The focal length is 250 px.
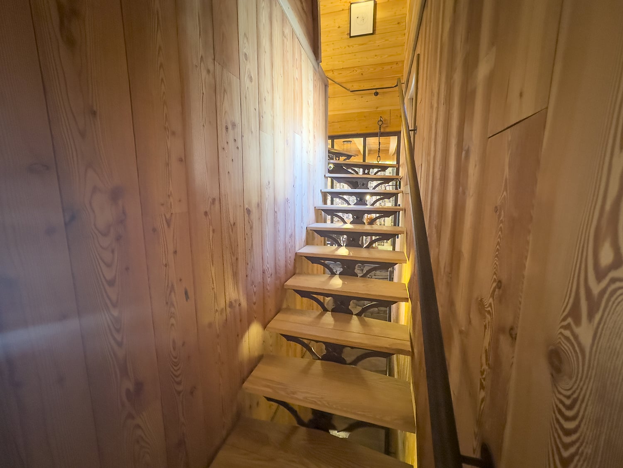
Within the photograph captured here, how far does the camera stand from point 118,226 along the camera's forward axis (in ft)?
2.35

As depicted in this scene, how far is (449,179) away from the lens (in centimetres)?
99

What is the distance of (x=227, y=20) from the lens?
119 cm

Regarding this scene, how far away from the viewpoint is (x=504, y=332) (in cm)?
49

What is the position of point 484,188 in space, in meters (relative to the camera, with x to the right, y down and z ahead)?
(0.44, -0.12, 0.64)

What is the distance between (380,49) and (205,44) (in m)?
3.84

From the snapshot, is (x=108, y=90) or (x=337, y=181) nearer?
(x=108, y=90)

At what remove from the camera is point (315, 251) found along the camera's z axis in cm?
217

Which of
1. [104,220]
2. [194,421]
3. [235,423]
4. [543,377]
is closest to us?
[543,377]

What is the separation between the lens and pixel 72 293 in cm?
62

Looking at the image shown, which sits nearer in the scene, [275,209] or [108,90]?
[108,90]

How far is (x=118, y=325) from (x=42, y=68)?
0.66 meters

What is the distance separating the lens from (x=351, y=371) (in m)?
1.50

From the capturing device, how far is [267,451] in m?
1.25

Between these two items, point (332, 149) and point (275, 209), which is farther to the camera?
point (332, 149)

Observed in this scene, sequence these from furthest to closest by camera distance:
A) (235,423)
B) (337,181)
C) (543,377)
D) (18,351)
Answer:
(337,181) > (235,423) > (18,351) > (543,377)

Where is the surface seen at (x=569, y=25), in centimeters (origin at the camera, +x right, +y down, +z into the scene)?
(37, -30, 36)

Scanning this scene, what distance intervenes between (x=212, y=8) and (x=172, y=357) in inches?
57.5

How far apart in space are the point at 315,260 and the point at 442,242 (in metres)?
1.32

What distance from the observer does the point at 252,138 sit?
56.4 inches

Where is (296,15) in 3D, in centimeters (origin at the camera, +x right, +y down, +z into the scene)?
(-12, -183, 208)

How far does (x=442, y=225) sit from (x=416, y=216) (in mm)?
312

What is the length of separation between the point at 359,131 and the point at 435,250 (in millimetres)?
4204
